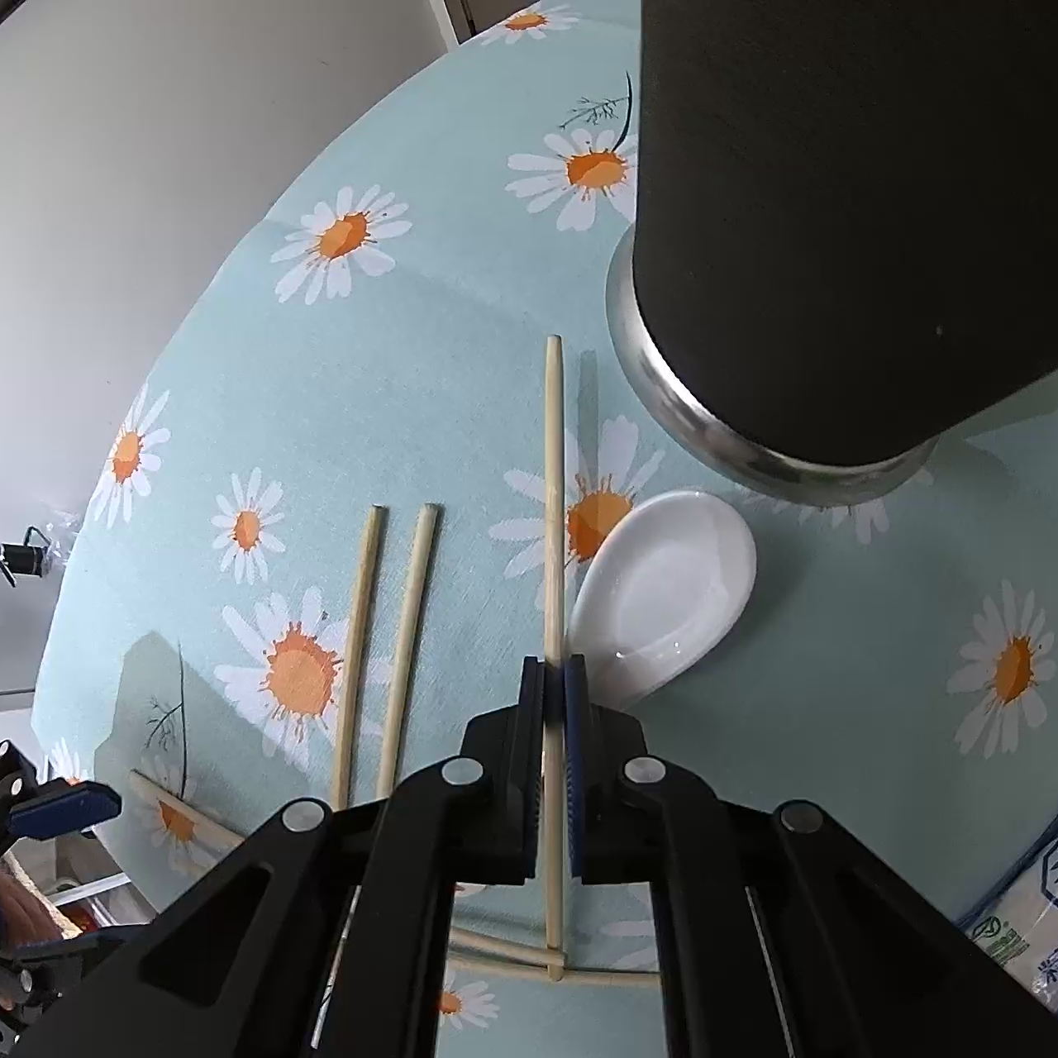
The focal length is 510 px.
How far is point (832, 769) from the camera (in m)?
0.124
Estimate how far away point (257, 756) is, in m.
0.145
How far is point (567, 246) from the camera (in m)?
0.146
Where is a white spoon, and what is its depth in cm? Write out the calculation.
Location: (671, 576)
Endpoints: (602, 544), (709, 650)
Span in the image = √((709 − 602)² + (650 − 544)²) = 151 px
True span ≈ 3.6 cm
Distance from the camera = focal length × true span / span in the image = 510 × 3.6 / 151 = 12.2 cm
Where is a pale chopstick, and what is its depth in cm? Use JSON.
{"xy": [359, 617], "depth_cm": 14.3}
